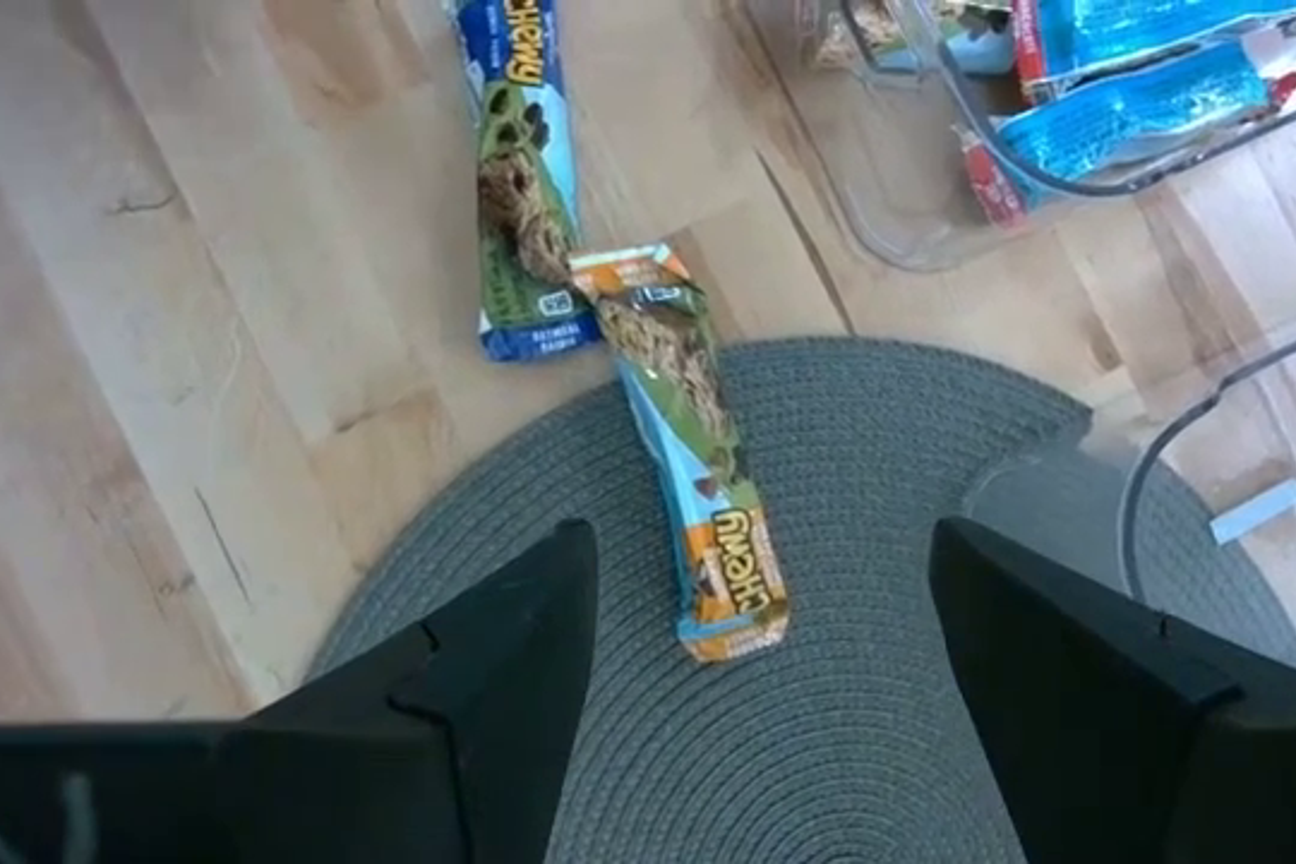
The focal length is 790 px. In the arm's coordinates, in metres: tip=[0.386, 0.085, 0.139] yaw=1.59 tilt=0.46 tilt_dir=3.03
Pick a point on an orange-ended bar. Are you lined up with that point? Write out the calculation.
Orange-ended bar: pixel (704, 502)
Going straight down, the gripper lands at: (719, 531)
Gap right in the image: about -0.004 m
Gap up in the image: about 0.009 m
Image right, in the arm's axes = (cos(yaw), sin(yaw)) = (cos(1.59), sin(1.59)) = (-0.019, 1.000)
Image up, in the arm's axes = (-sin(yaw), cos(yaw)) = (-1.000, -0.019)
Move = gap right * image right + gap up * image up = -0.004 * (-0.019, 1.000) + 0.009 * (-1.000, -0.019) = (-0.009, -0.004) m
Goal = tip + move = (0.386, 0.085) + (-0.009, -0.004) = (0.377, 0.081) m
Distance to move = sqrt((-0.009)^2 + (-0.004)^2) = 0.010 m
Lined up (within 0.02 m)? 0.010 < 0.02, so yes
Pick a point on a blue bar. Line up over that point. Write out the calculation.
Blue bar: pixel (519, 178)
Going straight down, the gripper lands at: (719, 531)
Gap right in the image: about -0.063 m
Gap up in the image: about 0.109 m
Image right, in the arm's axes = (cos(yaw), sin(yaw)) = (cos(1.59), sin(1.59)) = (-0.019, 1.000)
Image up, in the arm's axes = (-sin(yaw), cos(yaw)) = (-1.000, -0.019)
Move = gap right * image right + gap up * image up = -0.063 * (-0.019, 1.000) + 0.109 * (-1.000, -0.019) = (-0.108, -0.065) m
Goal = tip + move = (0.386, 0.085) + (-0.108, -0.065) = (0.278, 0.020) m
Distance to move = sqrt((-0.108)^2 + (-0.065)^2) = 0.126 m
Already lined up (within 0.02 m)? 0.126 >= 0.02, so no
